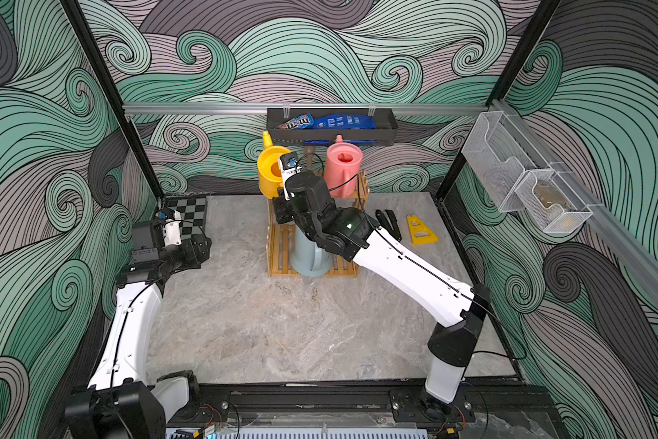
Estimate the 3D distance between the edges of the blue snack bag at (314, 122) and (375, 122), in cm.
20.1
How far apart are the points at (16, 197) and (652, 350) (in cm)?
127.7
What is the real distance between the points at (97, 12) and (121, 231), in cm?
63.1
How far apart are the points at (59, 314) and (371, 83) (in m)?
1.074
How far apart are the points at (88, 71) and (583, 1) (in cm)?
126.0
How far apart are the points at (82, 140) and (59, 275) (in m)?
0.366
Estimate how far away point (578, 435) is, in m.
0.690
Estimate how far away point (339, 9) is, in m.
0.778
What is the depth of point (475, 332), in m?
0.416
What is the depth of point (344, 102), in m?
0.970
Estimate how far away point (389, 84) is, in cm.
93.2
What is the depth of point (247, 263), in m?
1.025
